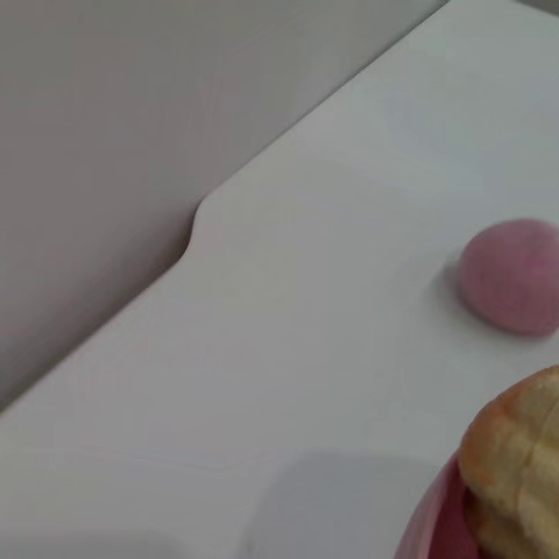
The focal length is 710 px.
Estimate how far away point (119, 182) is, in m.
0.38
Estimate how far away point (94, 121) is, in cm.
34.5
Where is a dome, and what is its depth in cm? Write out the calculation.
Position in the image: (524, 275)
Opposite edges: (490, 324), (556, 226)
Size in pixels = sqrt((556 - 490)**2 + (324 - 226)**2) = 118 px
Actual size ~ 6.2 cm
Distance from the camera = focal length * actual size / size in pixels = 710 * 6.2 / 118 = 37.3 cm
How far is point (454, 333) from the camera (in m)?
0.40
